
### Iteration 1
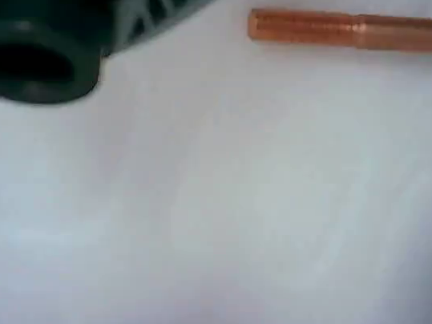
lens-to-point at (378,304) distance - 20.6 centimeters

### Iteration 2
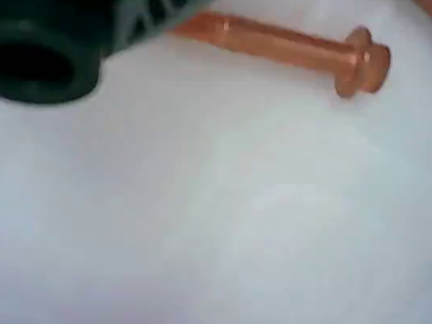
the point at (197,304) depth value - 20.0 centimeters
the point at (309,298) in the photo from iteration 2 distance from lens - 20.1 centimeters
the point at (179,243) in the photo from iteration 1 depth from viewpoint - 21.9 centimeters
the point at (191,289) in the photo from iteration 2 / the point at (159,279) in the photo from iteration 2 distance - 1.9 centimeters
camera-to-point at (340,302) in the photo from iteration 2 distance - 20.0 centimeters
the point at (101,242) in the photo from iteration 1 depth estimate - 22.0 centimeters
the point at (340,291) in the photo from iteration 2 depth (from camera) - 20.1 centimeters
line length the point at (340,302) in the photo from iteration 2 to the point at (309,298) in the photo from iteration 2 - 1.6 centimeters
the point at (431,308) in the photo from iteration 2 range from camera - 20.0 centimeters
